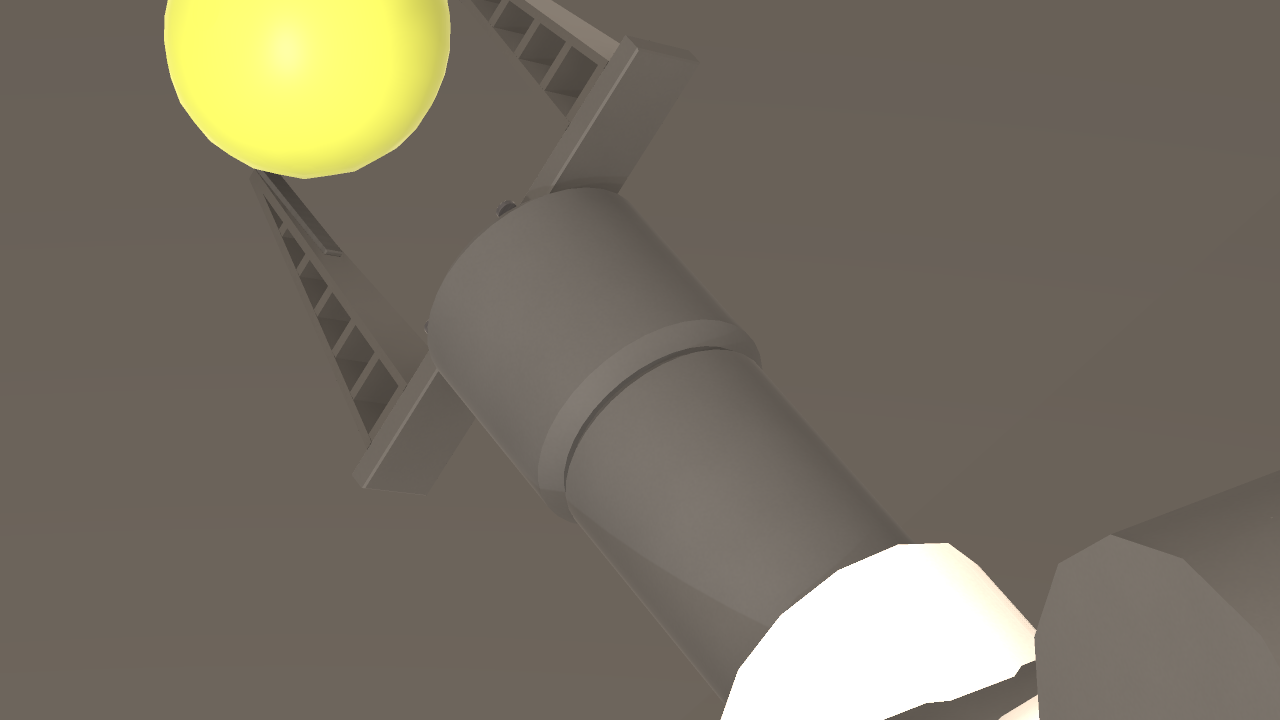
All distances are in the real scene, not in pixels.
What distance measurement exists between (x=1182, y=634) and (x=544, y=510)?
71.40 inches

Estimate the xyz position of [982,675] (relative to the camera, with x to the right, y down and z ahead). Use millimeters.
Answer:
(70, 64, 814)

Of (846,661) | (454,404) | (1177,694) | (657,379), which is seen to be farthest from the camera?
(454,404)

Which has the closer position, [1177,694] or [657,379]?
[1177,694]

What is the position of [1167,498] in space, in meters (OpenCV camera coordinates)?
(0.321, 0.084, 2.432)

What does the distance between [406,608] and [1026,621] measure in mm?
1518

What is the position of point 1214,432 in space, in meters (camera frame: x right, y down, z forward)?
(0.358, 0.045, 2.483)

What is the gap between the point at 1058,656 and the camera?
2.131ft

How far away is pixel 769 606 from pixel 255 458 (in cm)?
163.6

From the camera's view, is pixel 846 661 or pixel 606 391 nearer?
pixel 846 661

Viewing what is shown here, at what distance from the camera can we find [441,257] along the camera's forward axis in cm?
262.4

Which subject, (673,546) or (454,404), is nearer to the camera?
(673,546)

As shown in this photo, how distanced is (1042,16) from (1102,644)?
2.255m

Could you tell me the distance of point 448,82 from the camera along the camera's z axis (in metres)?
2.788

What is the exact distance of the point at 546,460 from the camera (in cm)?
89.3

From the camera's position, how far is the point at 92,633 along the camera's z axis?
2328 millimetres

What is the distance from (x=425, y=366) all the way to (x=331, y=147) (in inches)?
2.63

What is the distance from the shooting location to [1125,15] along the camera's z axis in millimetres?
2863

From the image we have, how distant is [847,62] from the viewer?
2812 mm

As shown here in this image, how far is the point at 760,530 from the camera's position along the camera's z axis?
2.794 feet

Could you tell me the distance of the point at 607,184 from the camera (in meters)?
0.933

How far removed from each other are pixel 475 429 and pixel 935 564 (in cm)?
165.0

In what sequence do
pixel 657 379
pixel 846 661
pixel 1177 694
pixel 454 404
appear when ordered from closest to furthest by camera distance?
pixel 1177 694 → pixel 846 661 → pixel 657 379 → pixel 454 404
